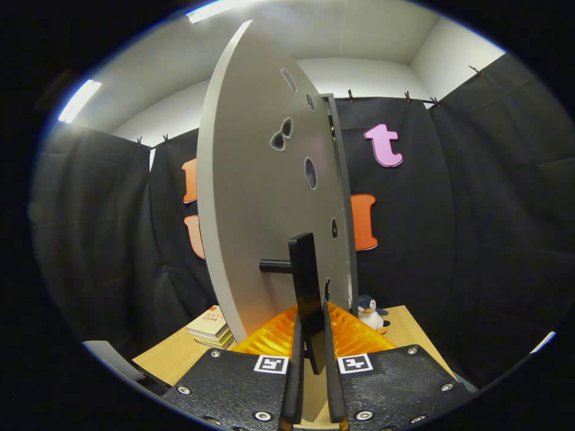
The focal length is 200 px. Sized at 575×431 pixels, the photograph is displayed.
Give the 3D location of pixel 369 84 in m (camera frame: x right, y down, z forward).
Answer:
(0.522, -1.084, 0.991)

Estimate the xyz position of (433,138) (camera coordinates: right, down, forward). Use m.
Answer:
(0.754, -0.491, 0.751)

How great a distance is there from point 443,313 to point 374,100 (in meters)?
1.51

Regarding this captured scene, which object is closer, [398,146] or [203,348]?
[203,348]

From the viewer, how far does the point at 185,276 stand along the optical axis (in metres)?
0.96

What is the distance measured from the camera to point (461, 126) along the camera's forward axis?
0.62 m

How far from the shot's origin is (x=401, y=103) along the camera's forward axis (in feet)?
2.69

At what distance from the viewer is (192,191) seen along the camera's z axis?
3.187 feet

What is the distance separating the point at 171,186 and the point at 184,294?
0.72 meters

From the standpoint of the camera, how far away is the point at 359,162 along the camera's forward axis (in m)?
0.90

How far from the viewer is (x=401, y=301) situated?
81.9 centimetres

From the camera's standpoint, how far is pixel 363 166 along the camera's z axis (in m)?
0.89

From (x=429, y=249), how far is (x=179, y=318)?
1.45 meters

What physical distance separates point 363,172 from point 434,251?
59.5 cm

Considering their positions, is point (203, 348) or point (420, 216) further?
point (420, 216)

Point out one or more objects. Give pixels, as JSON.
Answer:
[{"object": "grey shoe cabinet door", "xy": [250, 197]}, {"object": "wooden table", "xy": [409, 336]}, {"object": "small penguin plush", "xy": [371, 313]}, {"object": "black bar handle", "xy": [305, 270]}]

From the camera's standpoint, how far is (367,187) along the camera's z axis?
88.5 centimetres
